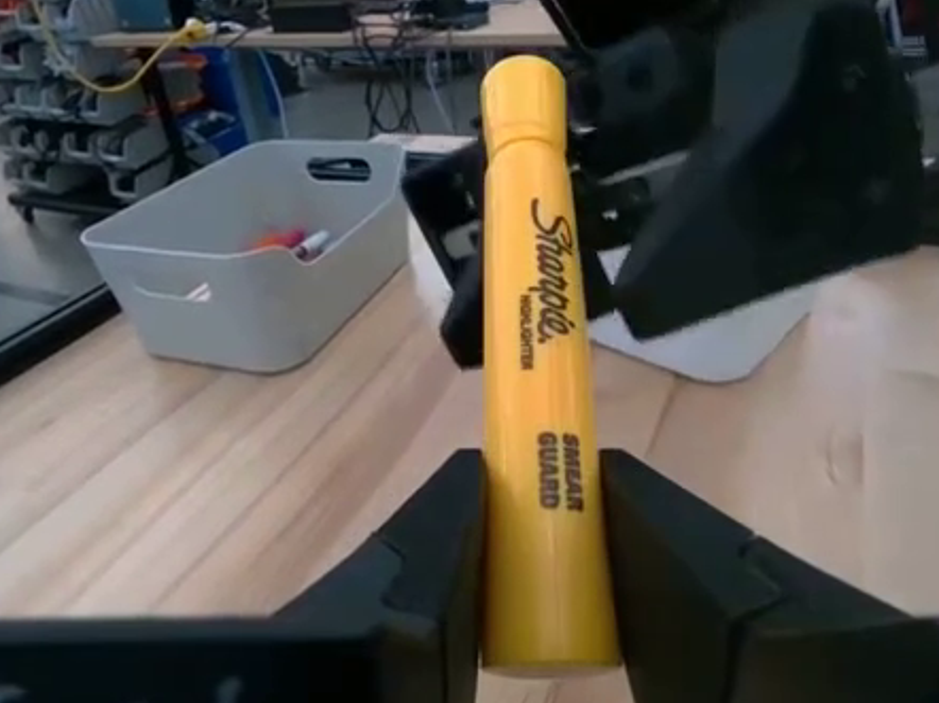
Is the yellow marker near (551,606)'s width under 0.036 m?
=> yes
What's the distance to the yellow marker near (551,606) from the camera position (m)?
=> approximately 0.087 m
